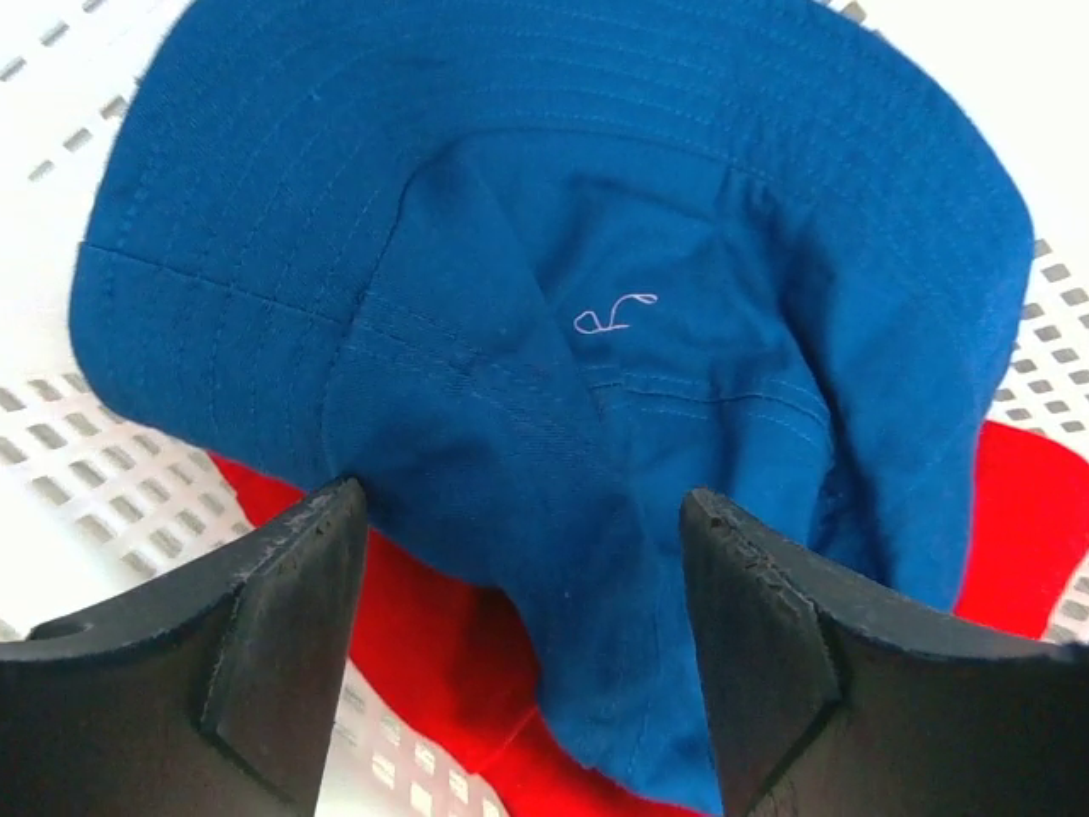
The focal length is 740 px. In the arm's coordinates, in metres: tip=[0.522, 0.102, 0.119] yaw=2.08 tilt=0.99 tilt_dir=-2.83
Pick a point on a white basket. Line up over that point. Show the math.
White basket: pixel (41, 497)
Where the gripper would land: (518, 501)
Error right in the picture ~ -0.086 m
Error up in the picture ~ 0.001 m
Picture right, in the arm's axes = (cos(yaw), sin(yaw)) = (cos(2.08), sin(2.08)) = (-0.487, 0.873)
Picture up, in the arm's axes = (-sin(yaw), cos(yaw)) = (-0.873, -0.487)
Move = error right * picture right + error up * picture up = -0.086 * (-0.487, 0.873) + 0.001 * (-0.873, -0.487) = (0.041, -0.076) m
Goal = tip + move = (0.522, 0.102) + (0.041, -0.076) = (0.563, 0.026) m
Distance to move = sqrt(0.041**2 + (-0.076)**2) = 0.086 m
Lined up to begin with (within 0.02 m)? 0.086 >= 0.02, so no
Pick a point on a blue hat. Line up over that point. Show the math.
Blue hat: pixel (433, 171)
Where the gripper would land: (518, 501)
Error right in the picture ~ -0.018 m
Error up in the picture ~ 0.068 m
Picture right, in the arm's axes = (cos(yaw), sin(yaw)) = (cos(2.08), sin(2.08)) = (-0.487, 0.873)
Picture up, in the arm's axes = (-sin(yaw), cos(yaw)) = (-0.873, -0.487)
Move = error right * picture right + error up * picture up = -0.018 * (-0.487, 0.873) + 0.068 * (-0.873, -0.487) = (-0.051, -0.049) m
Goal = tip + move = (0.522, 0.102) + (-0.051, -0.049) = (0.471, 0.053) m
Distance to move = sqrt((-0.051)**2 + (-0.049)**2) = 0.071 m
Lined up to begin with (within 0.02 m)? 0.071 >= 0.02, so no
